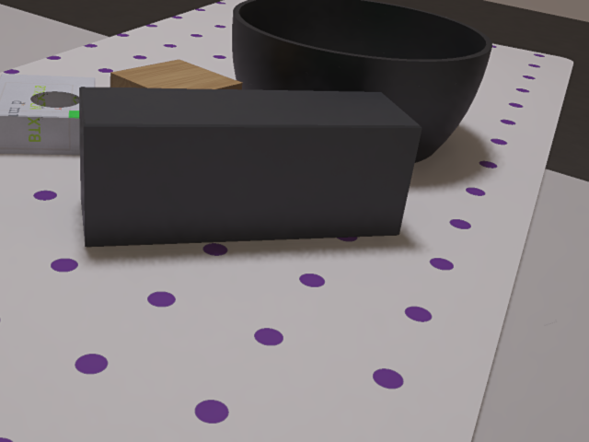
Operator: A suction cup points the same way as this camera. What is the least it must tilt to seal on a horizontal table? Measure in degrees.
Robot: 63 degrees.
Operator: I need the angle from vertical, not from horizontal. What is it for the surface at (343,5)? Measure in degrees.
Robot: 1 degree.
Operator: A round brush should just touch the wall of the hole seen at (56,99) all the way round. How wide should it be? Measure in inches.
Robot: 1in.
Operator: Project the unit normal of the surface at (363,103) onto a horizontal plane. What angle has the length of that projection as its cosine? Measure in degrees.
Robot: 90 degrees.
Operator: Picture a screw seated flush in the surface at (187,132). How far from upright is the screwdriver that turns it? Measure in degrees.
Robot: 89 degrees.
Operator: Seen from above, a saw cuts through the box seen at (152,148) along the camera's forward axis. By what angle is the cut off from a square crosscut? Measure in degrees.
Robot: 17 degrees.
